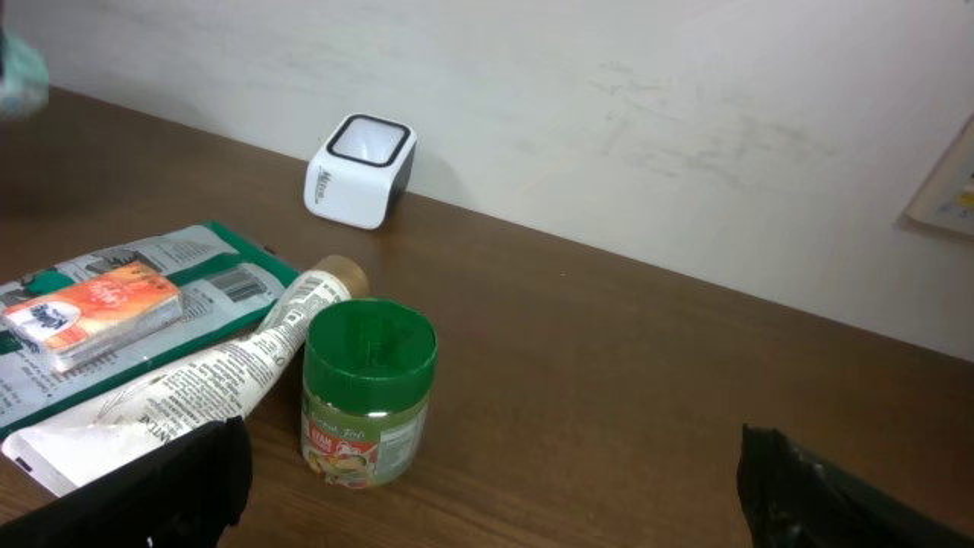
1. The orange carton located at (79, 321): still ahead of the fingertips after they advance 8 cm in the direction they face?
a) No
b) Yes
b)
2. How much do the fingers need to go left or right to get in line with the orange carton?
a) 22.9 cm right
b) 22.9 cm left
b)
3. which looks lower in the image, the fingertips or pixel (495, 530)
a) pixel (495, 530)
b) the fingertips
a)
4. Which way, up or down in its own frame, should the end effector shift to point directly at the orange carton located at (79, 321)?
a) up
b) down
b)
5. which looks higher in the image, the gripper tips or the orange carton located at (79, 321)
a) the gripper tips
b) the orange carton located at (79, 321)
b)
